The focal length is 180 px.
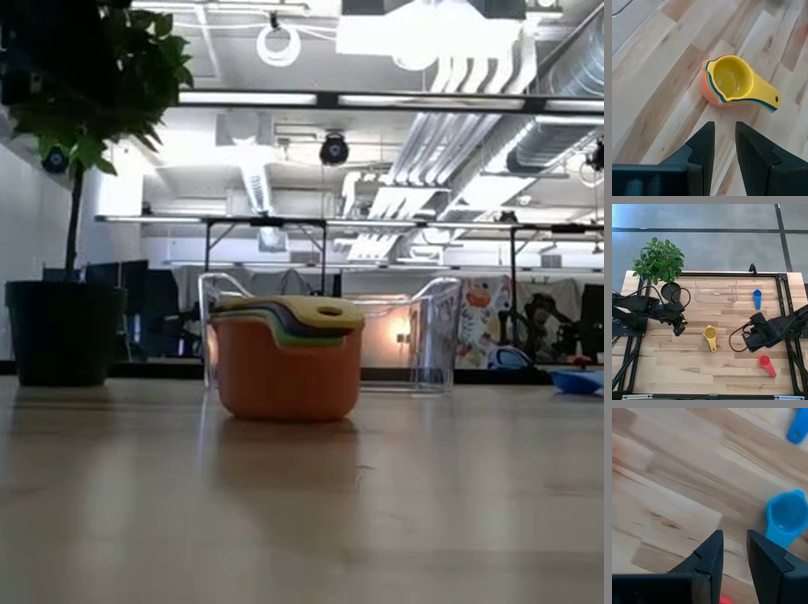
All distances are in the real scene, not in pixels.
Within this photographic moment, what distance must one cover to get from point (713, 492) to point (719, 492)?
0.033ft

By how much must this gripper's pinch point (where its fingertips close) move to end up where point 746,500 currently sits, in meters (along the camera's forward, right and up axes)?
(0.189, 0.045, 0.028)

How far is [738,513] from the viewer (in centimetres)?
29.6

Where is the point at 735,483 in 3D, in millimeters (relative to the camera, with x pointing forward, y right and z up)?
(297, 44, 37)

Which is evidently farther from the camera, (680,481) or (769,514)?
(680,481)

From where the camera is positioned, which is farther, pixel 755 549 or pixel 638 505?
pixel 638 505

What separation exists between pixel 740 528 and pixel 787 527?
79mm

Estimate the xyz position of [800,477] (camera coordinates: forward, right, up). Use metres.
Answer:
(0.302, 0.160, 0.050)

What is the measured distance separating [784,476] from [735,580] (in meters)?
0.197

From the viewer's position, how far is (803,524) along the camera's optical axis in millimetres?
274

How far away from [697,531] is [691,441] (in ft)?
0.490

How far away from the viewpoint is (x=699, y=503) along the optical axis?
29.4 centimetres

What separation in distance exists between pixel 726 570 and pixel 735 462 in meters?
0.181

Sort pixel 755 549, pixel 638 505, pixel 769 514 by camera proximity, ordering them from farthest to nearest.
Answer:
pixel 638 505 > pixel 769 514 > pixel 755 549

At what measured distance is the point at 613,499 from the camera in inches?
11.36

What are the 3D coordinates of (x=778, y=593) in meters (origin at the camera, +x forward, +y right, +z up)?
(0.062, 0.025, -0.032)

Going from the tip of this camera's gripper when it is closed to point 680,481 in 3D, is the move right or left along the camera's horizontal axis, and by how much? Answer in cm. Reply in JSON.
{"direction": "left", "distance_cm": 6.4}

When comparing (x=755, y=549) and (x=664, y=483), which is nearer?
(x=755, y=549)

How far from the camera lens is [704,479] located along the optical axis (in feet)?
0.969

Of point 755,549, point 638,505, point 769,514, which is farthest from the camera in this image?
point 638,505

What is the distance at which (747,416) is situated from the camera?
0.987 feet

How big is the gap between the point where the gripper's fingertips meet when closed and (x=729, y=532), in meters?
0.189

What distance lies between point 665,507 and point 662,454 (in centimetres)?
8.8

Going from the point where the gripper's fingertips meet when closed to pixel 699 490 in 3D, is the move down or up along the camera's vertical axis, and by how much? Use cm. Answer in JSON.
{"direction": "up", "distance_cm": 4.5}

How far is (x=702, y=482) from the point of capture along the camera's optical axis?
29.5cm

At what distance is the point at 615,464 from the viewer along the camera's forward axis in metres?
0.290

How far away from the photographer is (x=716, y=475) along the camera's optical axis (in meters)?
0.296
